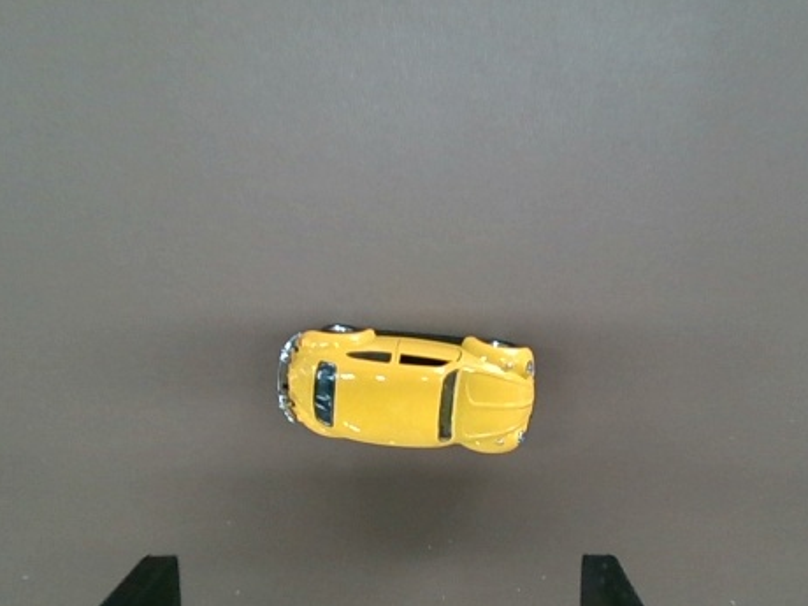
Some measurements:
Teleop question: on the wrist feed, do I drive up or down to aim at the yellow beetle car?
up
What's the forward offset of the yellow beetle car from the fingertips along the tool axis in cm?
10.7 centimeters
